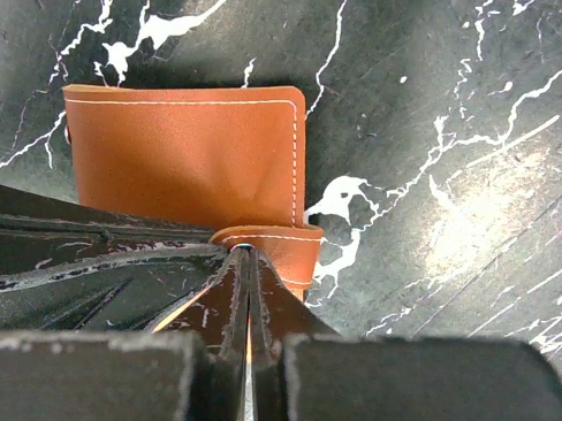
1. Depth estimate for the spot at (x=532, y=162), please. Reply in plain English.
In this image, the depth of the spot at (x=532, y=162) is roughly 144 millimeters.
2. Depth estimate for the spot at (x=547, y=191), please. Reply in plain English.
In this image, the depth of the spot at (x=547, y=191) is roughly 148 millimeters.
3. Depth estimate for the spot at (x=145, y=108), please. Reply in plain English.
In this image, the depth of the spot at (x=145, y=108) is roughly 139 millimeters.
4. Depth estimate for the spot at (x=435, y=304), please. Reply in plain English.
In this image, the depth of the spot at (x=435, y=304) is roughly 172 millimeters.
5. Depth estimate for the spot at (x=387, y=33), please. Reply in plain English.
In this image, the depth of the spot at (x=387, y=33) is roughly 131 millimeters.
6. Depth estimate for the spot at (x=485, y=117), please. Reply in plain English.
In this image, the depth of the spot at (x=485, y=117) is roughly 139 millimeters.
